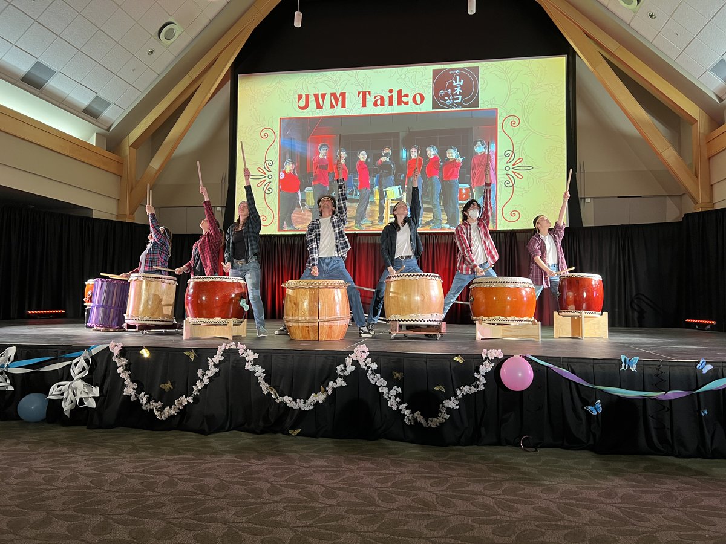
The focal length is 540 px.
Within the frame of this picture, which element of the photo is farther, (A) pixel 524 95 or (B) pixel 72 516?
(A) pixel 524 95

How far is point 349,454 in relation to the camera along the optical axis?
304 cm

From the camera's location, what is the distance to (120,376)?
366cm

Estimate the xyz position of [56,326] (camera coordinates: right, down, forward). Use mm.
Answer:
(-3760, 672, 6617)

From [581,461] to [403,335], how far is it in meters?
2.36

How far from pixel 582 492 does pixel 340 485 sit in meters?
1.10

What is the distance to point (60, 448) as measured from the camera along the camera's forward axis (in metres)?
3.12

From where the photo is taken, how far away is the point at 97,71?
28.2 ft

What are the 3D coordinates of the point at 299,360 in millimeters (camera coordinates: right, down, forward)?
(-413, 574, 3490)

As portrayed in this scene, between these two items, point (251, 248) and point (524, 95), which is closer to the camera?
point (251, 248)

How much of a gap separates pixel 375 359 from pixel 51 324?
5780 millimetres

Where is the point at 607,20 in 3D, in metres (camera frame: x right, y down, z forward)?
(3.77, -3.88, 8.31)

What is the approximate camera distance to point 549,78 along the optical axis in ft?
29.4

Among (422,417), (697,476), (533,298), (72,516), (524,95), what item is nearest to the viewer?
(72,516)

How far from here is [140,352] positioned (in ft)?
12.0

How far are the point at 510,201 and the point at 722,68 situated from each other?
11.1 feet

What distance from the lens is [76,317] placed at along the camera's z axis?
377 inches

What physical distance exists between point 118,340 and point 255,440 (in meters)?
1.69

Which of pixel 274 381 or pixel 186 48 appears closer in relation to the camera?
pixel 274 381

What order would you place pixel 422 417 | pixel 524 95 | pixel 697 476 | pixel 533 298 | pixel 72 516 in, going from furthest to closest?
pixel 524 95 > pixel 533 298 > pixel 422 417 > pixel 697 476 > pixel 72 516

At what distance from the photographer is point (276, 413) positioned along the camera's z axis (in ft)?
11.4

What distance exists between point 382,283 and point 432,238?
153 inches

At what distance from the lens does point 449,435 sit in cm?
326
